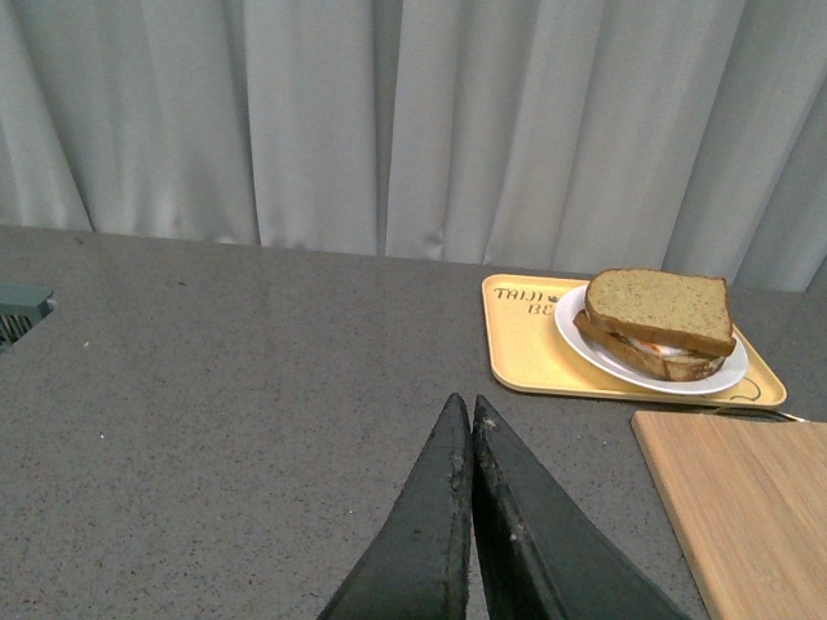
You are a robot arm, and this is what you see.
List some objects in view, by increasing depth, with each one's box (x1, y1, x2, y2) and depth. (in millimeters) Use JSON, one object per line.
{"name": "wooden cutting board", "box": [632, 411, 827, 620], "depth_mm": 407}
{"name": "sandwich", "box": [574, 269, 735, 381], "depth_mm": 520}
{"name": "white plate", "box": [554, 285, 748, 395], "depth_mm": 531}
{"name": "yellow tray", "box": [482, 274, 787, 408], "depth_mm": 578}
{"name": "gray curtain", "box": [0, 0, 827, 291], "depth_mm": 645}

